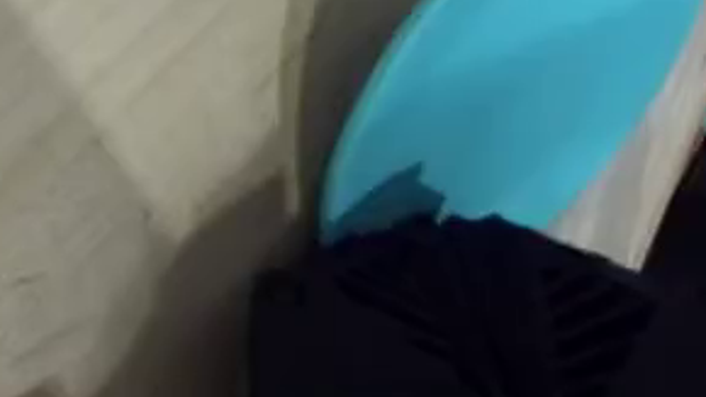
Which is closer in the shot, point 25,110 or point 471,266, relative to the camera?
point 25,110

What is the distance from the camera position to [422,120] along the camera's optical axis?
0.180 m

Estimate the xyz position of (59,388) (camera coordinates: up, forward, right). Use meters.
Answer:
(-0.027, 0.122, -0.041)

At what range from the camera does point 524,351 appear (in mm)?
155

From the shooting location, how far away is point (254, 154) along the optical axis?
0.508ft

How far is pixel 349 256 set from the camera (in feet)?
0.575

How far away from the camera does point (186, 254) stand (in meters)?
0.143

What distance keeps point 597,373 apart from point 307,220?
0.178 ft

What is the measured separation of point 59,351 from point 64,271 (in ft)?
0.039

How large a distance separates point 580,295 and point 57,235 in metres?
0.100

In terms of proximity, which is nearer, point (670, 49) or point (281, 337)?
point (281, 337)

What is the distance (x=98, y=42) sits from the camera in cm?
11.3

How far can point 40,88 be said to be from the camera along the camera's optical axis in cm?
10.5

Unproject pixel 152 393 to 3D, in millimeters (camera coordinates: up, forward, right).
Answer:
(-32, 143, -33)

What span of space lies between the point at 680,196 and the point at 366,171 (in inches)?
83.02

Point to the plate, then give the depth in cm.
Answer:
(527, 40), 18.4 cm

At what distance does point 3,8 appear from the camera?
97 millimetres

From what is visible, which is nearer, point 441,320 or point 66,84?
point 66,84
